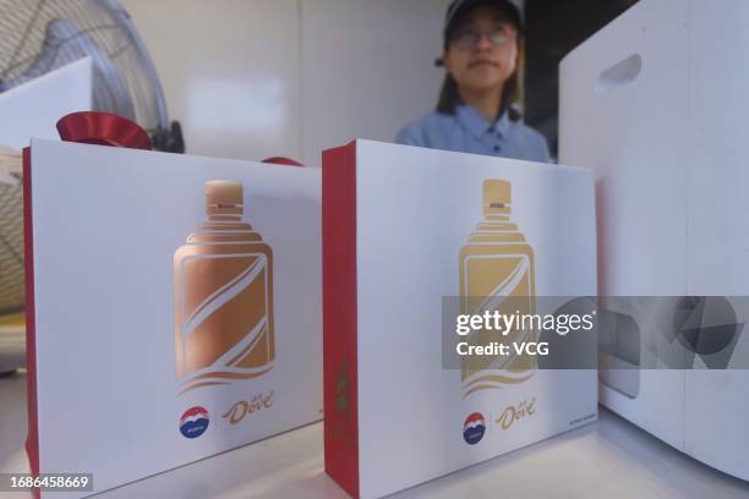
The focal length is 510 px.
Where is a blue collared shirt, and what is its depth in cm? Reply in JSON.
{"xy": [475, 135], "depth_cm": 124.2}
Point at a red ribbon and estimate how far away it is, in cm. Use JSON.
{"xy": [103, 130], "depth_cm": 44.2}
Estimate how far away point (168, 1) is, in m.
0.997
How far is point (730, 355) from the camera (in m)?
0.434
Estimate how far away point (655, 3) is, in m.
0.480
